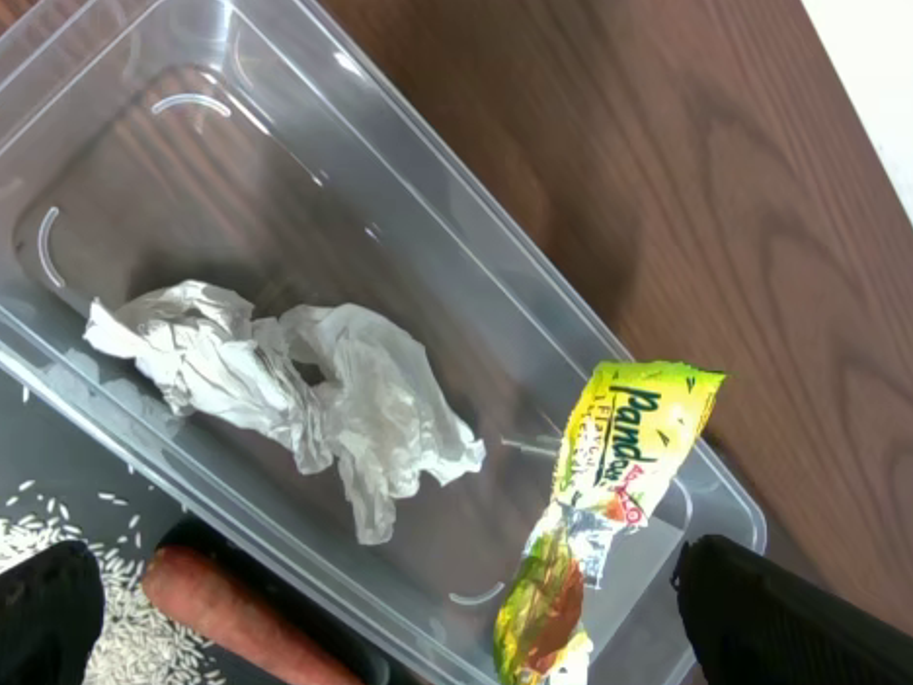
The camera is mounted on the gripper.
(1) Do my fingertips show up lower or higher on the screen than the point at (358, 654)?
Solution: Higher.
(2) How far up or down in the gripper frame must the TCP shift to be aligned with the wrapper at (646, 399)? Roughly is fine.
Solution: Down: 5 centimeters.
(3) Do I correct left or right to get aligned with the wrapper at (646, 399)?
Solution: Right.
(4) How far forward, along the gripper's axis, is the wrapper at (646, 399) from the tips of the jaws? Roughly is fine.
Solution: 13 centimeters.
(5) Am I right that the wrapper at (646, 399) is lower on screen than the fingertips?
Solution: No.
